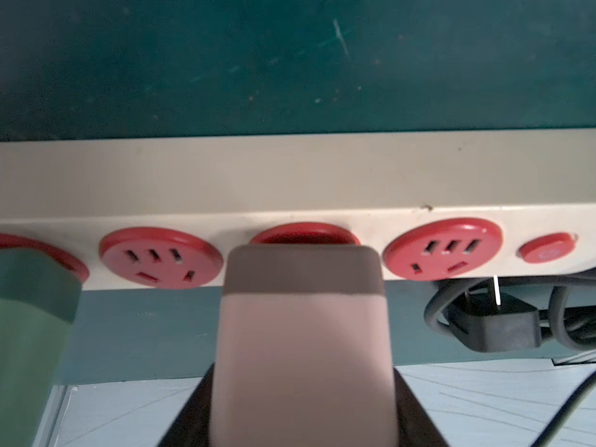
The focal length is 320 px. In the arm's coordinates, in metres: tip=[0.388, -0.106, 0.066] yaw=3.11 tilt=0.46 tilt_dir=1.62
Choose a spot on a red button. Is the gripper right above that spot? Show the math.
Red button: at (554, 246)
Going straight down, the gripper lands at: (299, 212)
Offset right in the picture: about 0.077 m
Offset up in the picture: about 0.020 m, after correcting for the viewing angle (in raw pixels, the point is below the landing spot)
Picture right, in the arm's axes = (cos(yaw), sin(yaw)) = (cos(3.11), sin(3.11)) = (-1.000, 0.032)
Picture up, in the arm's axes = (-sin(yaw), cos(yaw)) = (-0.032, -1.000)
Move = offset right * picture right + offset up * picture up = 0.077 * (-1.000, 0.032) + 0.020 * (-0.032, -1.000) = (-0.078, -0.018) m
Target = tip + move = (0.388, -0.106) + (-0.078, -0.018) = (0.310, -0.124) m
Distance to move = sqrt((-0.078)^2 + (-0.018)^2) = 0.080 m
Lined up (within 0.02 m)? 0.080 >= 0.02, so no
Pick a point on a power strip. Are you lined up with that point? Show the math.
Power strip: at (573, 184)
Going straight down, the gripper lands at: (299, 212)
Offset right in the picture: about 0.076 m
Offset up in the picture: about 0.038 m
Picture right, in the arm's axes = (cos(yaw), sin(yaw)) = (cos(3.11), sin(3.11)) = (-1.000, 0.032)
Picture up, in the arm's axes = (-sin(yaw), cos(yaw)) = (-0.032, -1.000)
Move = offset right * picture right + offset up * picture up = 0.076 * (-1.000, 0.032) + 0.038 * (-0.032, -1.000) = (-0.077, -0.036) m
Target = tip + move = (0.388, -0.106) + (-0.077, -0.036) = (0.311, -0.142) m
Distance to move = sqrt((-0.077)^2 + (-0.036)^2) = 0.085 m
Lined up (within 0.02 m)? 0.085 >= 0.02, so no
